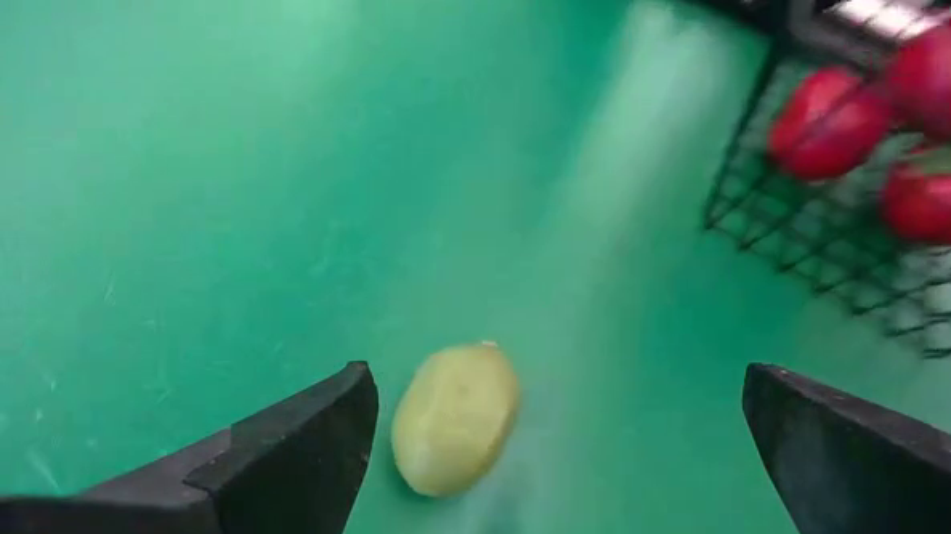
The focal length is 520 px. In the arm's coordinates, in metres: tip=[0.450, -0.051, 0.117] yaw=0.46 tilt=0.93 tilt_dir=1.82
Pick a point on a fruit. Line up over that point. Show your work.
Fruit: pixel (456, 417)
Where the gripper would land: (483, 471)
Offset right in the image ≈ -0.011 m
Offset up in the image ≈ 0.016 m
Image right, in the arm's axes = (cos(yaw), sin(yaw)) = (cos(0.46), sin(0.46)) = (0.896, 0.444)
Image up, in the arm's axes = (-sin(yaw), cos(yaw)) = (-0.444, 0.896)
Move = offset right × image right + offset up × image up = -0.011 × (0.896, 0.444) + 0.016 × (-0.444, 0.896) = (-0.017, 0.009) m
Goal = tip + move = (0.450, -0.051) + (-0.017, 0.009) = (0.433, -0.042) m
Length of the move = √((-0.017)² + 0.009²) = 0.019 m
Lined up already (within 0.02 m)? 0.019 < 0.02, so yes
